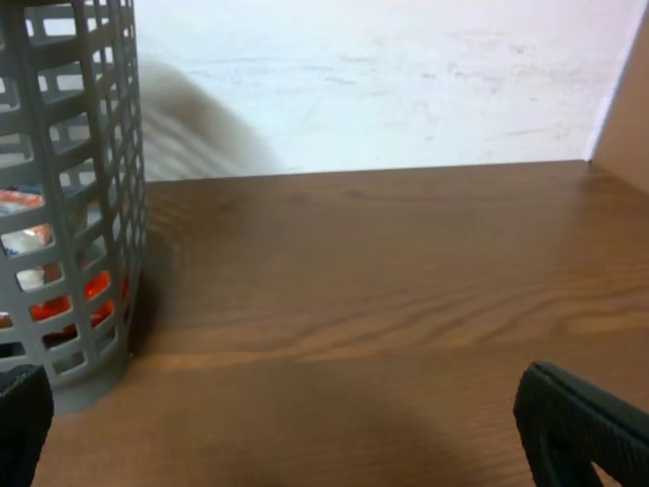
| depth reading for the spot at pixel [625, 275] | 44.7 cm. |
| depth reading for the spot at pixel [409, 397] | 30.8 cm. |
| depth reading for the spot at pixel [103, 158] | 21.4 cm. |
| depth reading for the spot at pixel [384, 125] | 61.7 cm. |
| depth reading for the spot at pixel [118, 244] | 25.3 cm. |
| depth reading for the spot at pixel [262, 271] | 42.3 cm. |
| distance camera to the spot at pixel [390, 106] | 60.2 cm. |
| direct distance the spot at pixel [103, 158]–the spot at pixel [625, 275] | 47.0 cm. |
